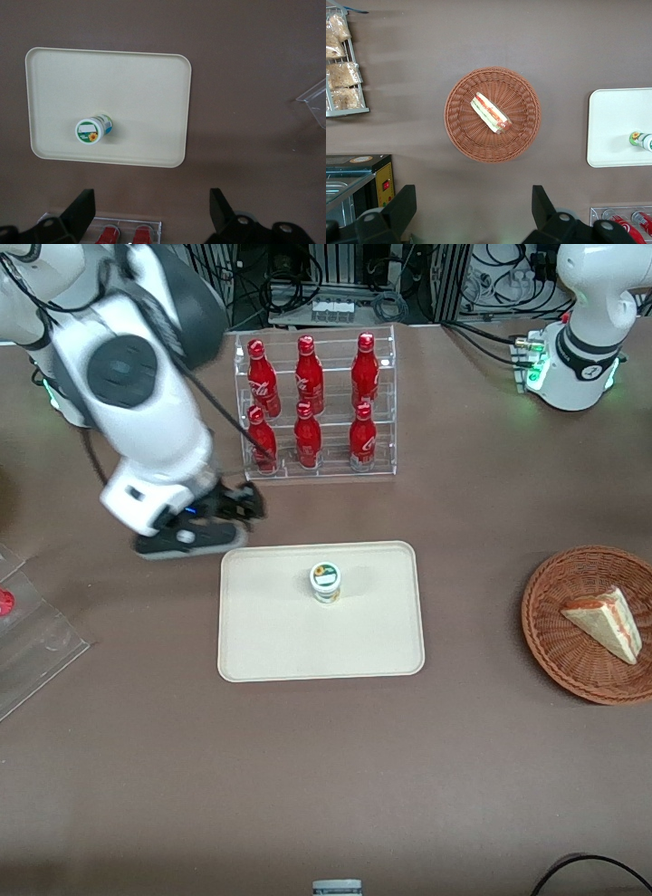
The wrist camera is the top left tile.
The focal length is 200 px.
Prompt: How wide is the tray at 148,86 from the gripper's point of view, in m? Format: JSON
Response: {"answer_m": 0.272}

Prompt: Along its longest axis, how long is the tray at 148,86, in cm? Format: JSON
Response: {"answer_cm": 38.8}

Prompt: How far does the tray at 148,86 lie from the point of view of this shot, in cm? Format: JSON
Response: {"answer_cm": 46.0}

